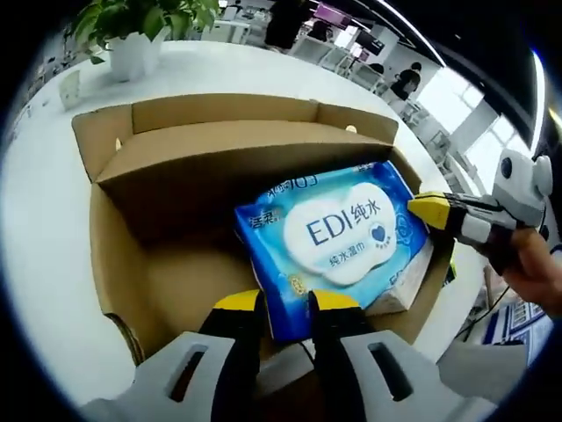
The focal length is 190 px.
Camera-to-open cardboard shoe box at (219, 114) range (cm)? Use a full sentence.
The open cardboard shoe box at (219, 114) lies at roughly 21.4 cm from the camera.
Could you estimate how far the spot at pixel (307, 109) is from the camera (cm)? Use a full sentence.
Seen from the camera, the spot at pixel (307, 109) lies at a depth of 28.4 cm.
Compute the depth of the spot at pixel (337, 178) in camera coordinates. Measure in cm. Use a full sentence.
Looking through the camera, the spot at pixel (337, 178) is about 15.3 cm away.
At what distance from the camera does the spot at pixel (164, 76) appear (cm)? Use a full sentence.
Along the camera's viewing axis, the spot at pixel (164, 76) is 27.0 cm out.
